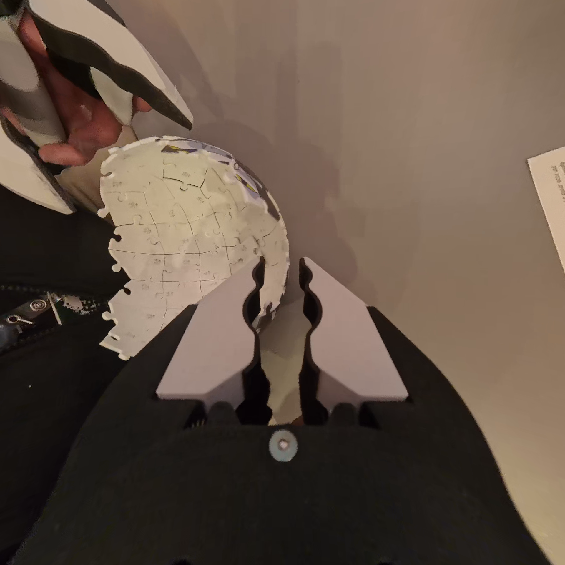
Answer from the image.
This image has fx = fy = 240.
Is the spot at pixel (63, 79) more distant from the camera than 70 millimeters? Yes.
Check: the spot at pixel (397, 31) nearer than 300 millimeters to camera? Yes.
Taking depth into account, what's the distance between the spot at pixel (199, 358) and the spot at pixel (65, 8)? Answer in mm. 191 millimeters.
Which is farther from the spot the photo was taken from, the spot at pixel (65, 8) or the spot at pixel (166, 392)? The spot at pixel (65, 8).
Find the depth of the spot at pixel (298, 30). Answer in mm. 182 millimeters.
